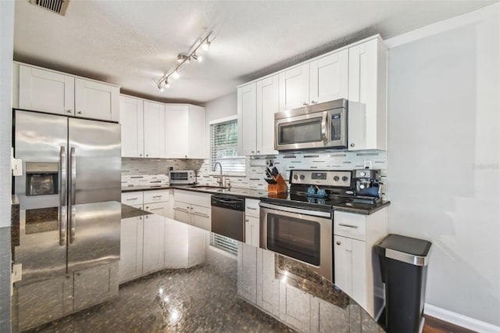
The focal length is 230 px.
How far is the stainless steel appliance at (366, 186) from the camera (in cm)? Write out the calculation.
Edges: (366, 168), (366, 203)
Physical span ≈ 31.8 cm
Apparent span = 203 − 168 = 35 px
Distance from the camera = focal length × physical span ÷ apparent span = 230 × 31.8 ÷ 35 = 209.0 cm
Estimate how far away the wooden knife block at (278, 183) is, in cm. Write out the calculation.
Edges: (267, 186), (287, 186)
Physical span ≈ 25.8 cm
Apparent span = 287 − 267 = 20 px
Distance from the camera = focal length × physical span ÷ apparent span = 230 × 25.8 ÷ 20 = 296.7 cm
